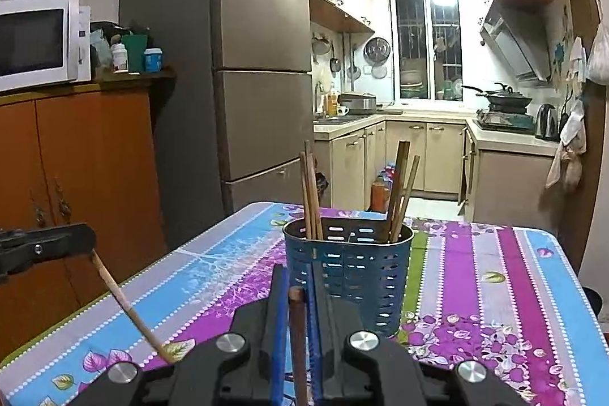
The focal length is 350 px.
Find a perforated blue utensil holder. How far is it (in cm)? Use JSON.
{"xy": [366, 270], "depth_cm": 38.0}
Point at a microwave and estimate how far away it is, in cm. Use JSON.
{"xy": [23, 43], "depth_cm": 61.3}
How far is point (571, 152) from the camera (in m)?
1.179
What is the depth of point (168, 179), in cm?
122.2
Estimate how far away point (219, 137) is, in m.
1.062
